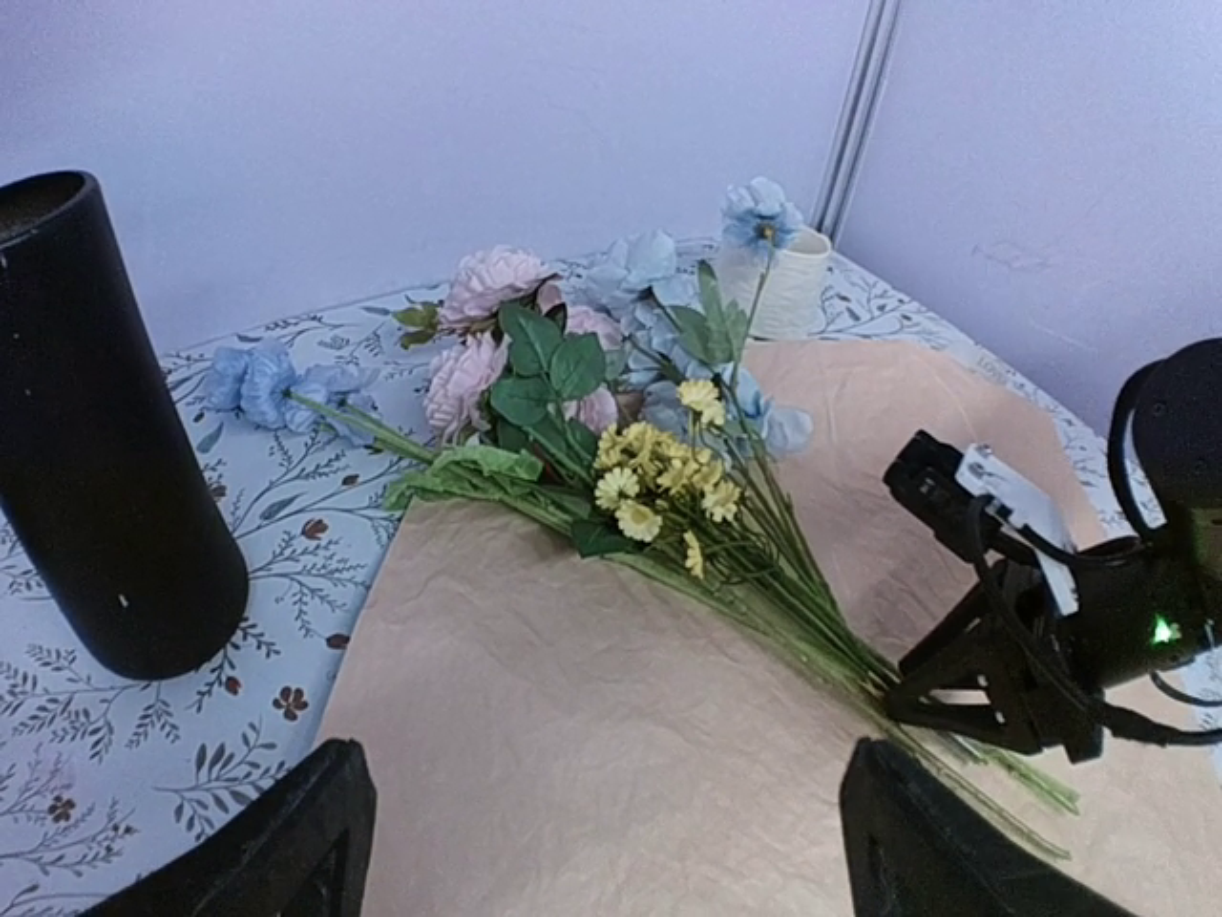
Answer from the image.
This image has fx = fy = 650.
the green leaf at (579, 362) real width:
3 cm.
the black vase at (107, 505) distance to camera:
18 cm.
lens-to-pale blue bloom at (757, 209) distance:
43 cm.
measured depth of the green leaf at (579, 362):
36 cm.
